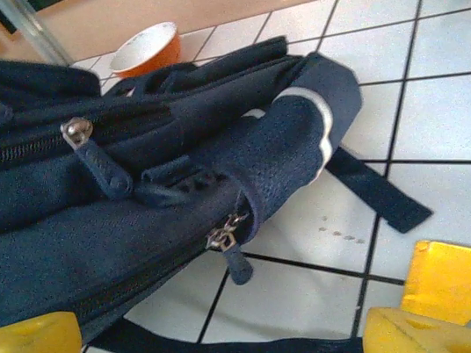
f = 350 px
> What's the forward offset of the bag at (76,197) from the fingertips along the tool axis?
2.8 in
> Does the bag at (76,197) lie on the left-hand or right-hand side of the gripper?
Left
